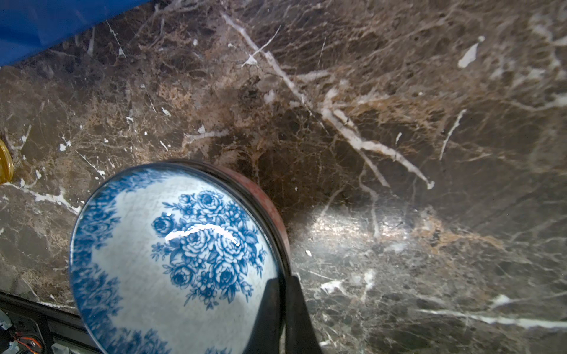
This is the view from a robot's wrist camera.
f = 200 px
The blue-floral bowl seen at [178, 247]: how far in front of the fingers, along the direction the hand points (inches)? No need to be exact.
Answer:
2in
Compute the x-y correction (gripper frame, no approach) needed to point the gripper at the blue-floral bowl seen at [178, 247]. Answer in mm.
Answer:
left 74mm and down 20mm
